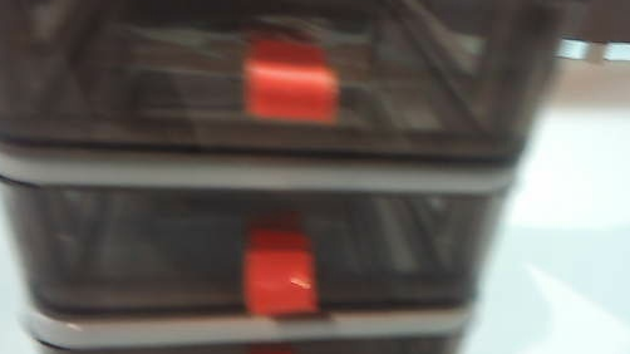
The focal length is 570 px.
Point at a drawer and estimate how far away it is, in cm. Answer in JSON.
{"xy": [252, 245], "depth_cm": 14.0}
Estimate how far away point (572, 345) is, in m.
0.243
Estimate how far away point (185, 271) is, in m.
0.148
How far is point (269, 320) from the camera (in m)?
0.157
